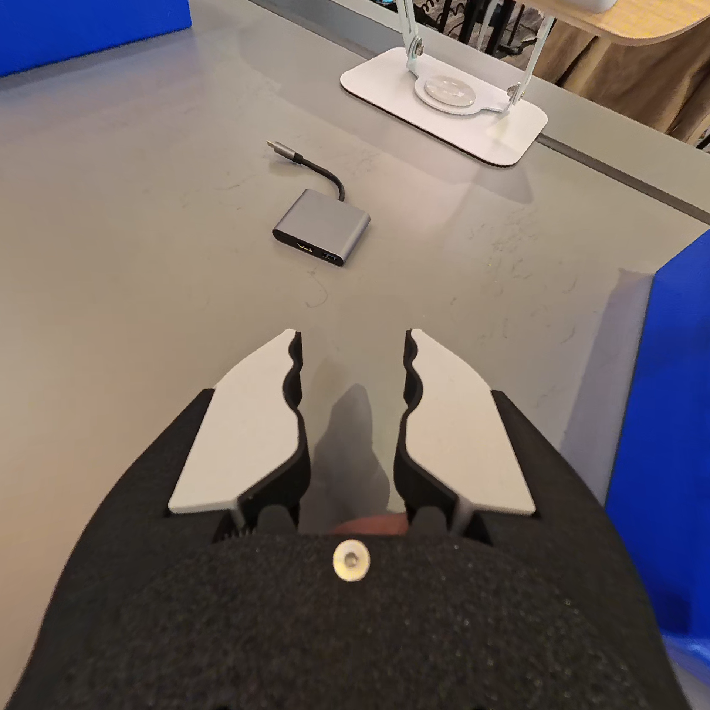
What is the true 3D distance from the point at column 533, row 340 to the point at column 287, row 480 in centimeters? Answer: 20.8 centimeters.
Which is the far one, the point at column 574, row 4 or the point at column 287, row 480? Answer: The point at column 574, row 4.
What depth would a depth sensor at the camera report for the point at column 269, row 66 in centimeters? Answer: 34.1 centimeters.
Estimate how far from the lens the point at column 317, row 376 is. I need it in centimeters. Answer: 17.9 centimeters.
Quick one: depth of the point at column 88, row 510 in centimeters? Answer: 13.4 centimeters.
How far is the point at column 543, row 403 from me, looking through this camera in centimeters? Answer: 19.1 centimeters.
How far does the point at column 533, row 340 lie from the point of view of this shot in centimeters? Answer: 21.4 centimeters.
